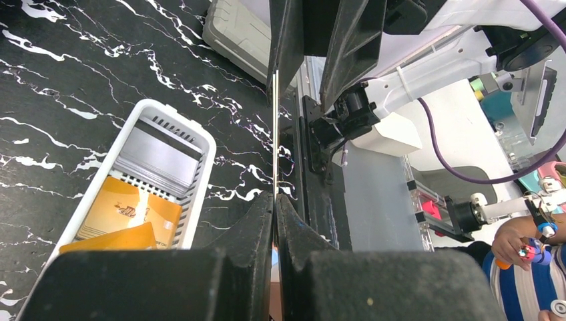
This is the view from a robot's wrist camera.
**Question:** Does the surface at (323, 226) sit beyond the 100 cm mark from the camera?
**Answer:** No

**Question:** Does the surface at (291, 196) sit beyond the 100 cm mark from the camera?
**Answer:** No

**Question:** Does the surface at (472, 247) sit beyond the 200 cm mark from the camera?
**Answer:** No

